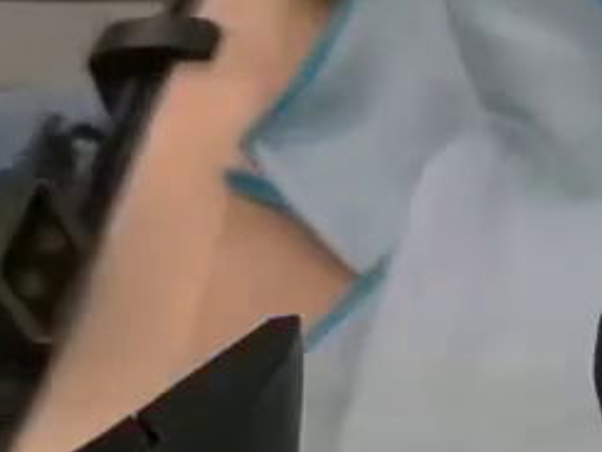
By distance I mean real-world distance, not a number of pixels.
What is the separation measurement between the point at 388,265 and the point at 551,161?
67mm

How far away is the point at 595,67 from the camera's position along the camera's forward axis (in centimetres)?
24.5

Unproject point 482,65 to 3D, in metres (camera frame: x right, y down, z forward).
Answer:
(0.062, -0.054, 0.265)

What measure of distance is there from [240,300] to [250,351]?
193 millimetres

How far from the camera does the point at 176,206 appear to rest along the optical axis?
12.55 inches

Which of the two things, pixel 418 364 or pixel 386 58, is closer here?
pixel 418 364

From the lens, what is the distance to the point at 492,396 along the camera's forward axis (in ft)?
0.78

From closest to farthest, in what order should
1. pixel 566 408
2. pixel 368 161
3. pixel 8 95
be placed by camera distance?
pixel 566 408, pixel 368 161, pixel 8 95

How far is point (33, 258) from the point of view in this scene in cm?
26.5

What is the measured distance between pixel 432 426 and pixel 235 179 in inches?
5.15

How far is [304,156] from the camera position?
309mm

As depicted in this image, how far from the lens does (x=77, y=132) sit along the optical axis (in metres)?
0.33

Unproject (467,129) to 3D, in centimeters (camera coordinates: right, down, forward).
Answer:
(6.4, -3.7, 30.0)

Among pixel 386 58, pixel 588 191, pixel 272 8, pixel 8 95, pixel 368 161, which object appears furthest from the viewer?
pixel 8 95

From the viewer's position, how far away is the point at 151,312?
0.29 m

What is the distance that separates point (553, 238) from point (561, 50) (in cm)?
6.2

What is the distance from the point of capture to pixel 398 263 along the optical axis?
27.0cm

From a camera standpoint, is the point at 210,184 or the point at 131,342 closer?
the point at 131,342

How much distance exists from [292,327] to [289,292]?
18.2 centimetres

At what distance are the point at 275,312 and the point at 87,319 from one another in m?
0.07

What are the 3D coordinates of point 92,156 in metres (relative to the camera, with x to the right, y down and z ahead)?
(-0.087, -0.029, 0.345)

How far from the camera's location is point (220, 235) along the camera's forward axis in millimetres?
306

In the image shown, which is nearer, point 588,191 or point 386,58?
point 588,191
